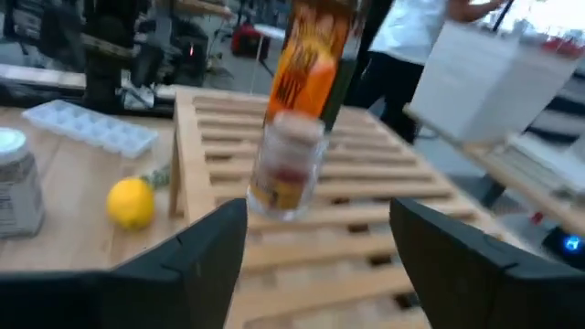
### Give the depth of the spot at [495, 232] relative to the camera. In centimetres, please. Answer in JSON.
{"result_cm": 23.5}

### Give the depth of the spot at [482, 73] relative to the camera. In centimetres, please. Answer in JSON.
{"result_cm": 89.8}

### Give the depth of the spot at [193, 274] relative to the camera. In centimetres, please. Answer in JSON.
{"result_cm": 6.4}

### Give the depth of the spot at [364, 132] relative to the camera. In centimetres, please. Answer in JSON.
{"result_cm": 34.2}

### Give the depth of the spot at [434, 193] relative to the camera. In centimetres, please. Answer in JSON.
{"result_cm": 26.7}

